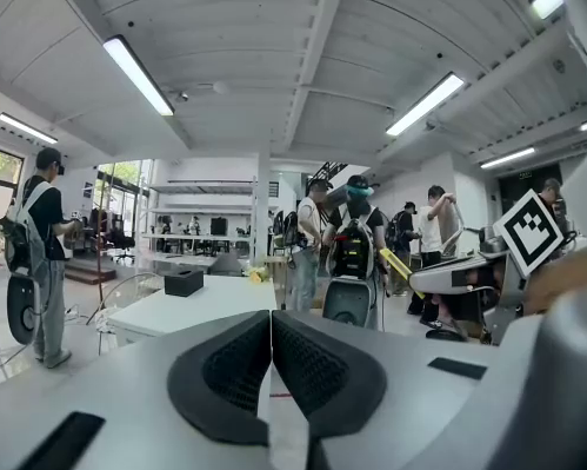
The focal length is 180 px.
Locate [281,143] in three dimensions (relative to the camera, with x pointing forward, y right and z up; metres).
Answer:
(3.122, -0.198, 1.748)

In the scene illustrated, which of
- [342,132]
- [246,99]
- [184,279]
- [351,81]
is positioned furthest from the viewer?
[342,132]

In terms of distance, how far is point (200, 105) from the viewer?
1.917 m

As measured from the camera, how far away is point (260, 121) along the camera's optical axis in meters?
2.482

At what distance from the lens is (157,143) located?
2661 mm

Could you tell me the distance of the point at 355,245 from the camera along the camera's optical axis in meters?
1.220

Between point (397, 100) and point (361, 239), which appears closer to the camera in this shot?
point (361, 239)

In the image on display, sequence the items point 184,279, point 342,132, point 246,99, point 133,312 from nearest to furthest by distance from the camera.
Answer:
point 133,312, point 184,279, point 246,99, point 342,132

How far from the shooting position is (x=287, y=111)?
2256 millimetres

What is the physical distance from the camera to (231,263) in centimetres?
244.0

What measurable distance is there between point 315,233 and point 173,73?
7.857 feet

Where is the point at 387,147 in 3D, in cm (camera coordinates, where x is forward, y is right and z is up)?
(315.8, 191.7, 170.7)

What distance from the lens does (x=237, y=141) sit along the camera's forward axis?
117.79 inches

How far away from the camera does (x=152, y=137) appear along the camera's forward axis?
8.013 ft

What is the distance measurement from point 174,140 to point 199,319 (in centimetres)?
360.7

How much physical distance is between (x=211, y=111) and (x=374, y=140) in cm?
289.8

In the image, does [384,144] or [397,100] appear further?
[384,144]

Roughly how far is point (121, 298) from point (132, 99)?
9.824ft

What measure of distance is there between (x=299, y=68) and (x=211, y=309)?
2293mm

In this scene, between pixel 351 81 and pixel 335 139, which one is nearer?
pixel 351 81

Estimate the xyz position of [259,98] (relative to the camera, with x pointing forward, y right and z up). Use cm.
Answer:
(194.2, -41.3, 180.6)

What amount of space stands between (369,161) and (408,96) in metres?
1.810

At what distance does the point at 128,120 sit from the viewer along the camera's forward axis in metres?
1.826
